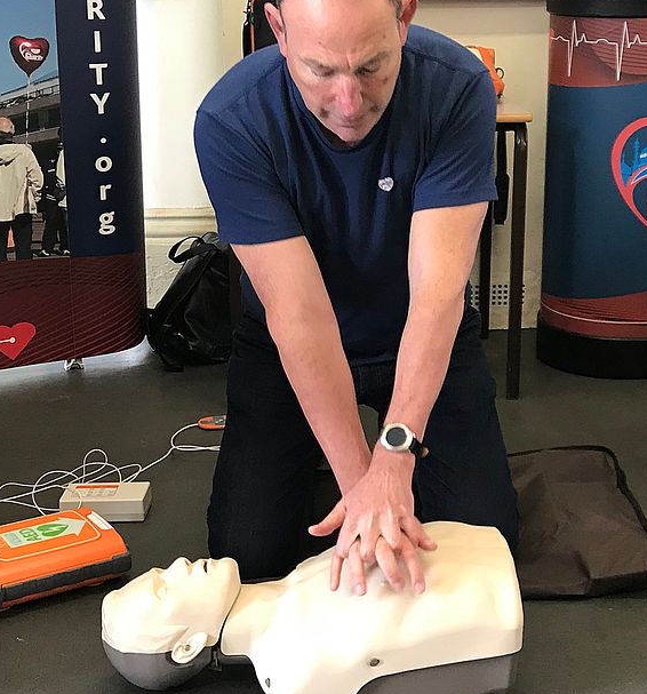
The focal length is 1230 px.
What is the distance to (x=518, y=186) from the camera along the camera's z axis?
9.40ft

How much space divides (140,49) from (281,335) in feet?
6.21

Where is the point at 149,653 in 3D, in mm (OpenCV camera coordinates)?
(-235, 413, 1671)

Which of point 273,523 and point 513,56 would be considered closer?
point 273,523

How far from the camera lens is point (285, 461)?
2086 mm

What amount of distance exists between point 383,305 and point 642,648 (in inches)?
26.4

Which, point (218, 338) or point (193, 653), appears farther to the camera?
point (218, 338)

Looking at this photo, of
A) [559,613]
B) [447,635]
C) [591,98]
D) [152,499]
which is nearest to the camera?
[447,635]

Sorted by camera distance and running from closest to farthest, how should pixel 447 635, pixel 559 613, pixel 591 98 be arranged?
pixel 447 635
pixel 559 613
pixel 591 98

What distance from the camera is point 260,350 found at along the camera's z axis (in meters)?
2.13

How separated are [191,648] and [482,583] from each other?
402mm

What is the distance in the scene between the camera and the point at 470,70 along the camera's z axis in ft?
6.00

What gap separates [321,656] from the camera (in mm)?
1593

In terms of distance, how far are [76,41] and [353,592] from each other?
173 centimetres

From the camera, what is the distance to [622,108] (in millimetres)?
2941

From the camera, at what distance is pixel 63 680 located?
5.98 ft

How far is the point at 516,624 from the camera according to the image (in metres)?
1.61

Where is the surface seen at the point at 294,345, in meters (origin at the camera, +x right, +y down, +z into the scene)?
(-0.04, 0.00, 1.74)

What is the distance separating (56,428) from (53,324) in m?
0.31

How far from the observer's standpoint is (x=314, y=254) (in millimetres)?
1930

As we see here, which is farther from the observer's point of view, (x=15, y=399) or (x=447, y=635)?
(x=15, y=399)

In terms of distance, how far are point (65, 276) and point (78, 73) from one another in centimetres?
48

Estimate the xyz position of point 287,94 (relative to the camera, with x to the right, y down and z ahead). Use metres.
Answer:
(-0.05, -0.37, 1.79)
